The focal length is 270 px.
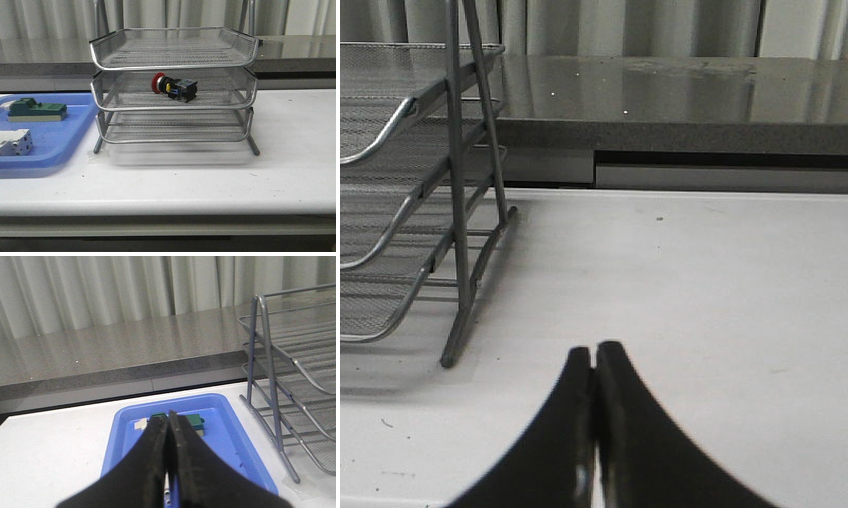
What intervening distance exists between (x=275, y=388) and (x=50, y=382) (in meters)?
0.58

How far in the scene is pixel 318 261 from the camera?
1145 mm

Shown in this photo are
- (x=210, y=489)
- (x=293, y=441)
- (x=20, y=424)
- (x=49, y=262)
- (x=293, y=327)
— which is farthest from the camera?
(x=49, y=262)

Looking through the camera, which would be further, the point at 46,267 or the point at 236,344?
the point at 46,267

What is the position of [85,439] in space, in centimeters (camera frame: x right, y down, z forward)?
(-18.9, 13.1, 61.9)

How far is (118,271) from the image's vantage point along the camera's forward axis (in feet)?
3.72

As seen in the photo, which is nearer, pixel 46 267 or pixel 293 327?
pixel 293 327

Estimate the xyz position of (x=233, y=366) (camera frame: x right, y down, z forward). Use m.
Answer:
(0.181, -0.044, 0.738)

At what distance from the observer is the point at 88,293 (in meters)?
1.18

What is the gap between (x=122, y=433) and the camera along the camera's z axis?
593 mm

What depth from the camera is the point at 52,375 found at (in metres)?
0.75

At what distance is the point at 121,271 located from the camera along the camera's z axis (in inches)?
44.77

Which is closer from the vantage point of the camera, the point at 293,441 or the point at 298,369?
the point at 298,369

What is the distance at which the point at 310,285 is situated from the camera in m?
1.18

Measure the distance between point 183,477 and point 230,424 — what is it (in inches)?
19.65

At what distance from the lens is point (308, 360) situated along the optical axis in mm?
462

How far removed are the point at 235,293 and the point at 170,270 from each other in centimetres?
30.6

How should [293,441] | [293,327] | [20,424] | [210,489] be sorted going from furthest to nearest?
1. [20,424]
2. [293,327]
3. [293,441]
4. [210,489]

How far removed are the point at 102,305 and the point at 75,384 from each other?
0.55m

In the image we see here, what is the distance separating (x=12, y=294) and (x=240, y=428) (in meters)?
1.16

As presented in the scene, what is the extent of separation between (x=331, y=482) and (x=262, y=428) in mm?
163

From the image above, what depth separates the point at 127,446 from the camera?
564mm

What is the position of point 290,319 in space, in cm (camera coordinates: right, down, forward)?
(29.8, -15.4, 64.9)
